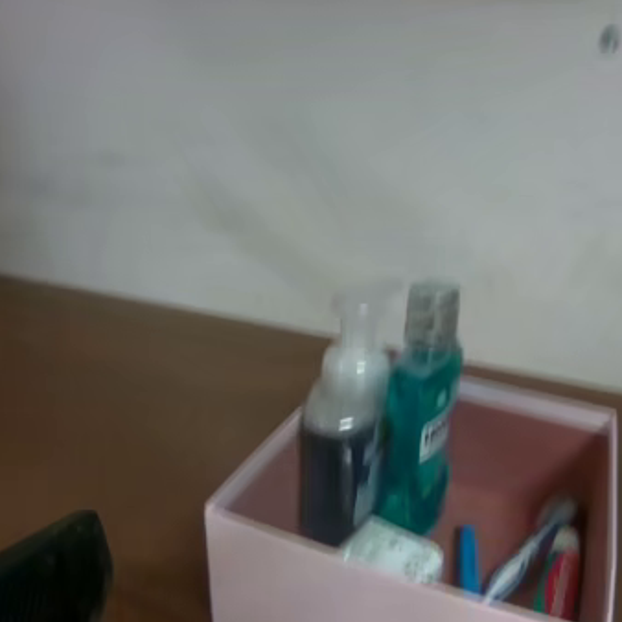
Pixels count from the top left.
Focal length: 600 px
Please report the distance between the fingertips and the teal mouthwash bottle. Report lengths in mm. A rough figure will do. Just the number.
259
